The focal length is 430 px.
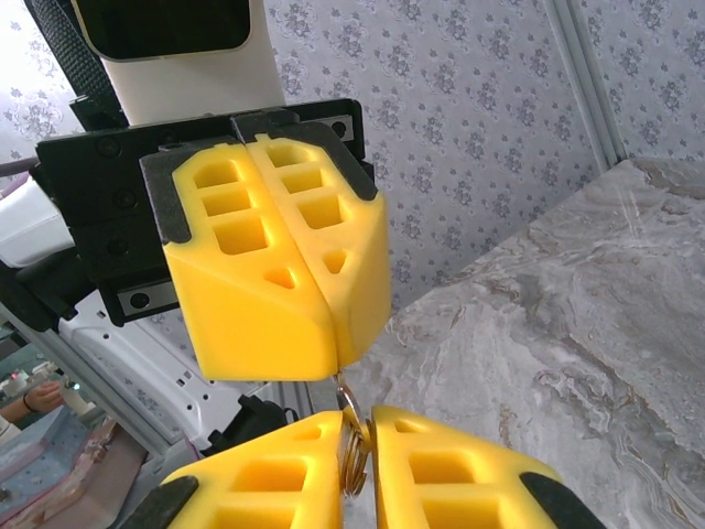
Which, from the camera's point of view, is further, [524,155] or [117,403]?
[524,155]

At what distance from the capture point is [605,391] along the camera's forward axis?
427 millimetres

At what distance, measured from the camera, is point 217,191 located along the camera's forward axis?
9.9 cm

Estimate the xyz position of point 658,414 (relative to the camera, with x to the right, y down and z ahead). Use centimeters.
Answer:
(27.3, 13.5, 38.2)

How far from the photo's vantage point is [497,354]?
55.0 centimetres

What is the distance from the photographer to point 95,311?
0.425 metres

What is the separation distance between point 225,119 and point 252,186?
0.040 metres

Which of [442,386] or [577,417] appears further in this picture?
[442,386]

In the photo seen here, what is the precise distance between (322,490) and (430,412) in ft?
1.640

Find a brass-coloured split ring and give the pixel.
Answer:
(353,455)

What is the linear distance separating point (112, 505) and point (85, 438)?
0.473ft

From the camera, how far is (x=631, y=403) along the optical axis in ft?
1.321

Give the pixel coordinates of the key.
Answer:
[344,395]

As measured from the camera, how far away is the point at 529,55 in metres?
0.763

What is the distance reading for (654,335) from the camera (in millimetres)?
450

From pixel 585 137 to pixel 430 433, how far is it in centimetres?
91.9

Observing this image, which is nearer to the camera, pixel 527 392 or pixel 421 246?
pixel 527 392

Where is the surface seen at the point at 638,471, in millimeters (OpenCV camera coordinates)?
(236, 171, 353)

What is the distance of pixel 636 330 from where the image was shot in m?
0.468
